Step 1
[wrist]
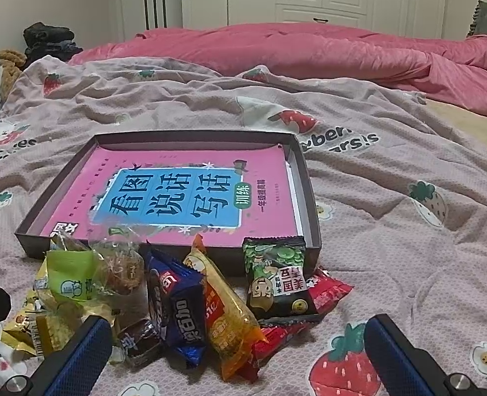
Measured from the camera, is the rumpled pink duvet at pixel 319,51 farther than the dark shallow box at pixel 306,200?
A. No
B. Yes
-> B
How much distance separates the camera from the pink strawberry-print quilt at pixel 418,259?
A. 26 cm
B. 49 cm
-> A
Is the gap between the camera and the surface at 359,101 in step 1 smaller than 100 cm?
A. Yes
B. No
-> A
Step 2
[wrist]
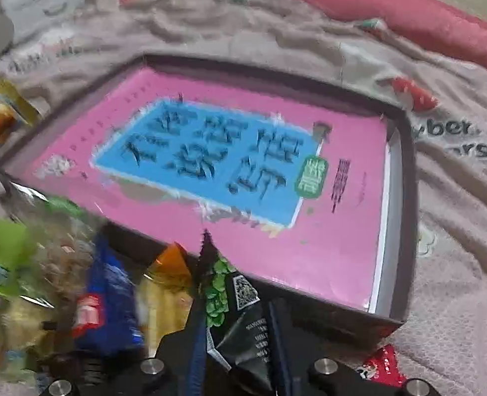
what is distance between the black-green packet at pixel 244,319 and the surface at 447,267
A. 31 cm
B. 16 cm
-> B
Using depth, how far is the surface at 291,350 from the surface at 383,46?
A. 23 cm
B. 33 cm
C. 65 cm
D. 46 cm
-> D
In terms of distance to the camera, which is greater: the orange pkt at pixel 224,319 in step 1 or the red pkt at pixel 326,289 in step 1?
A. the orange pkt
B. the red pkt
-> B
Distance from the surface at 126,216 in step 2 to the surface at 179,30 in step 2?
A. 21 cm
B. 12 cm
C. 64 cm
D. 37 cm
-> D
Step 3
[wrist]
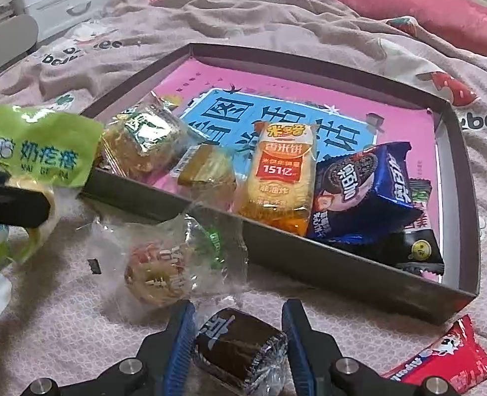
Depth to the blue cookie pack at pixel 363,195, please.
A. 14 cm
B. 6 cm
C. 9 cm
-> A
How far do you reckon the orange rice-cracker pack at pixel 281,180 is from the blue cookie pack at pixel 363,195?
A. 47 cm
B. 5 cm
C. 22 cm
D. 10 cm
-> B
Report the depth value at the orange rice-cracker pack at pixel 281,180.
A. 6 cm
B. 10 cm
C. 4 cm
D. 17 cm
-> D
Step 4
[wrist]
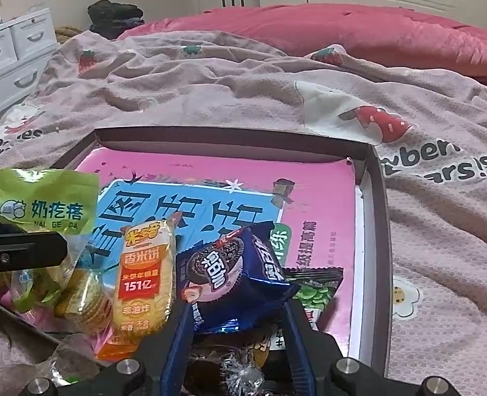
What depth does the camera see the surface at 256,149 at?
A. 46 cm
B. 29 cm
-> B
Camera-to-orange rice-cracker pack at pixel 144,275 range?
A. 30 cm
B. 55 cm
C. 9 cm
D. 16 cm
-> D
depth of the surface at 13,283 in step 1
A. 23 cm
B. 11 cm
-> A
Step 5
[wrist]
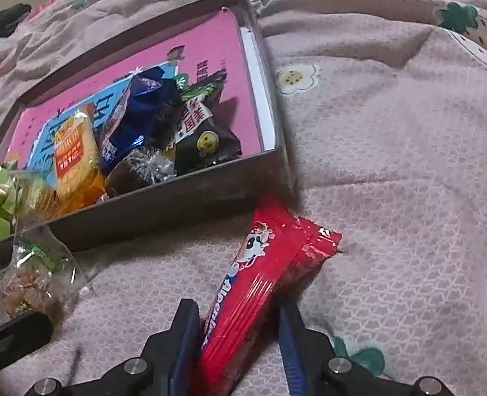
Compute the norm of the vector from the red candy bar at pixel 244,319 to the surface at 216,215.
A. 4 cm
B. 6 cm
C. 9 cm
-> B
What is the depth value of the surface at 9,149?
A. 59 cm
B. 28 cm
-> B
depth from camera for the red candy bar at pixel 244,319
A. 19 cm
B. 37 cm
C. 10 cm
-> C
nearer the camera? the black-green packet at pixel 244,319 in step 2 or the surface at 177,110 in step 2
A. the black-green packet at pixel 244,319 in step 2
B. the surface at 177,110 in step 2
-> A
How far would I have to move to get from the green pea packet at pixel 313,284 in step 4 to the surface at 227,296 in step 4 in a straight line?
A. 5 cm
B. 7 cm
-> A
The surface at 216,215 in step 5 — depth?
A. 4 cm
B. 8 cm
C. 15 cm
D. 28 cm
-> C
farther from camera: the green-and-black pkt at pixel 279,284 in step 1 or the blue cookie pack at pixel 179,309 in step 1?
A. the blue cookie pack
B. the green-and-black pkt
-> B
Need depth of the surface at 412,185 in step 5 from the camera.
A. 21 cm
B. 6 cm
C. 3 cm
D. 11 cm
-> D
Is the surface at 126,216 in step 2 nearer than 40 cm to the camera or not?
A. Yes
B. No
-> A
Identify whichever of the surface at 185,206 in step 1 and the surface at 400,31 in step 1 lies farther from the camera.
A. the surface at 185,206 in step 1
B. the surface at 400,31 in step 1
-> B
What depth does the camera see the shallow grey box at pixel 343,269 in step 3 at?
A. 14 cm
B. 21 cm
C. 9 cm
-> A
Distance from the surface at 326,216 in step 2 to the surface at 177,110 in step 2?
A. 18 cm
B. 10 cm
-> A
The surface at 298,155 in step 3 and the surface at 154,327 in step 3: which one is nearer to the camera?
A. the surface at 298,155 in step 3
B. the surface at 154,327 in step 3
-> B
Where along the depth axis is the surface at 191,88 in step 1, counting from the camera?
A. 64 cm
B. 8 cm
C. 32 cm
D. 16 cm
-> A
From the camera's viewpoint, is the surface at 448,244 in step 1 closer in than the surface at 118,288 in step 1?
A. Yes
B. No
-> B
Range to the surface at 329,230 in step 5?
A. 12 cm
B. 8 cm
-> A
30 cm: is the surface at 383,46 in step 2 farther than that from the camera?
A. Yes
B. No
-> A
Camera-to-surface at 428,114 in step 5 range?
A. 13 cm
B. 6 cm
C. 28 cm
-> A
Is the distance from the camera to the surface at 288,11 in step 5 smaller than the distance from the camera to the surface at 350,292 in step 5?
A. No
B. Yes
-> A
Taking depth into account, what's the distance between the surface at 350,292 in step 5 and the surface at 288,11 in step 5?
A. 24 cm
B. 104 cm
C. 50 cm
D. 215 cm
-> A
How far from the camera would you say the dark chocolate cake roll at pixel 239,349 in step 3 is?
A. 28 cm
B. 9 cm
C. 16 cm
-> B
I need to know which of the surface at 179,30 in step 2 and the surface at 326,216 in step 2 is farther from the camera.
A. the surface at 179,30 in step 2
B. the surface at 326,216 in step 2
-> A
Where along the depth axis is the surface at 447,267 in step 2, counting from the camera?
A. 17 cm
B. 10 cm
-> A
